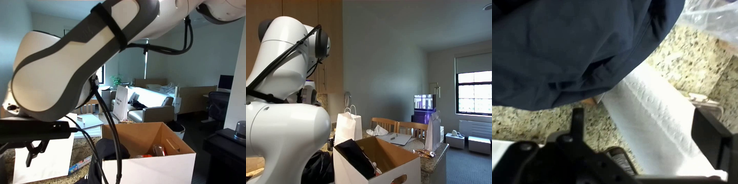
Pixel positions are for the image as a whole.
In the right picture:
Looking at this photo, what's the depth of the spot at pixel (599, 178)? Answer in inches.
3.4 inches
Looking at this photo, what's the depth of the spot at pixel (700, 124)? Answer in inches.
6.2 inches
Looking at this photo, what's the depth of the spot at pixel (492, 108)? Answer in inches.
19.4 inches
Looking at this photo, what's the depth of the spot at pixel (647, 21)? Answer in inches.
15.3 inches
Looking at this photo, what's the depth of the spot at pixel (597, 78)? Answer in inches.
14.6 inches
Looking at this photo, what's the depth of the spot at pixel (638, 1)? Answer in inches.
13.2 inches
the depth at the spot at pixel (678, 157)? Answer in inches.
13.6 inches
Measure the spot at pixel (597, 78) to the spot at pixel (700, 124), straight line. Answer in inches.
9.1 inches
